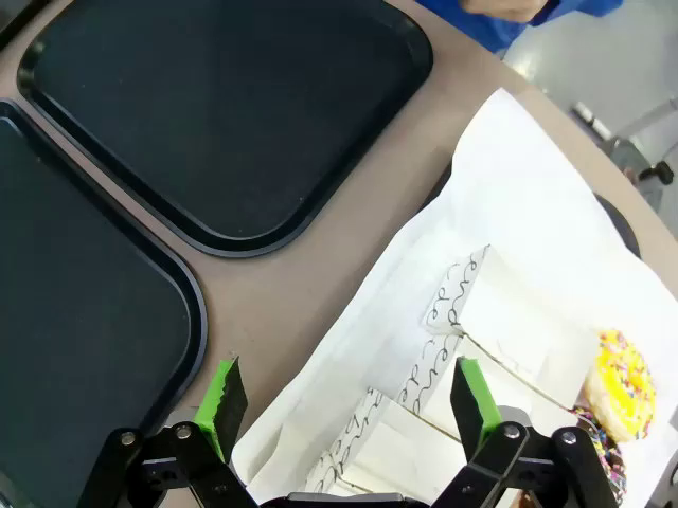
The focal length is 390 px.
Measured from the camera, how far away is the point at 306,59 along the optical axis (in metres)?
0.26

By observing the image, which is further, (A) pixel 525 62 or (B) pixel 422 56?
(A) pixel 525 62

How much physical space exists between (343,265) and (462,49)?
0.21m

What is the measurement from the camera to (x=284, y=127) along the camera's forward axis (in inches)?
9.88

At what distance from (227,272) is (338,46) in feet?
0.62

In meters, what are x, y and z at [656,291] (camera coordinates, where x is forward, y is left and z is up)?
(0.218, -0.243, -0.019)

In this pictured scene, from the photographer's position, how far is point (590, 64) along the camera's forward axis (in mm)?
1140

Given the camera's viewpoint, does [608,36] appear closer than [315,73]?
No

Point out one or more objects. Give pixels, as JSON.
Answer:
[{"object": "white paper sheet", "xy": [530, 201]}, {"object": "yellow-iced sprinkled donut", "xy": [621, 383]}]

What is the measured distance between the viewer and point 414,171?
261 millimetres

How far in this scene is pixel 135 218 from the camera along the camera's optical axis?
234mm

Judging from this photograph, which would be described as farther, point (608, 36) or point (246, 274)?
point (608, 36)

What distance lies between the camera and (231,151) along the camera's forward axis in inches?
9.77

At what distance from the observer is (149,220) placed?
23.6cm

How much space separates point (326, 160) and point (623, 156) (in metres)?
1.19

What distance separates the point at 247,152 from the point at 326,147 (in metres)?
0.05

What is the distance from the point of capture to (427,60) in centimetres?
26.8

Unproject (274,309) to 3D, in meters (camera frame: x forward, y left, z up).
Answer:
(0.246, 0.038, -0.028)
